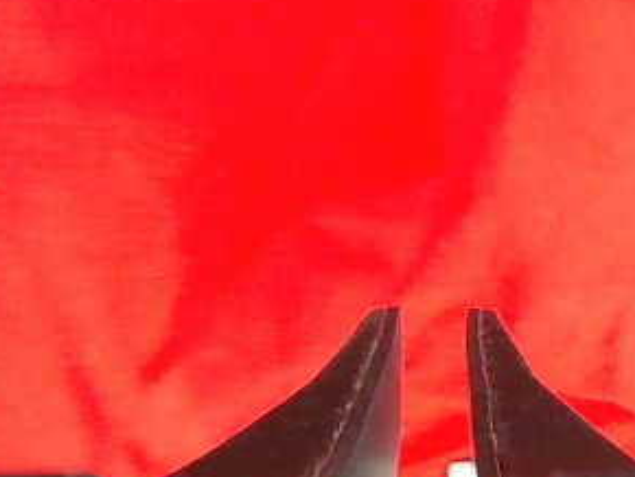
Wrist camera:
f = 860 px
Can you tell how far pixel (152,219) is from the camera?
About 23.3 centimetres.

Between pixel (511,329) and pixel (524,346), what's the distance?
It's about 0.7 centimetres.

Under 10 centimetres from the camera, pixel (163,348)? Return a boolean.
False

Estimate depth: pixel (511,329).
23.3 centimetres.

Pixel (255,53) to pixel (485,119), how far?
About 5.9 centimetres, straight-line.

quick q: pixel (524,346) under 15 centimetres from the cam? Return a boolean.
False

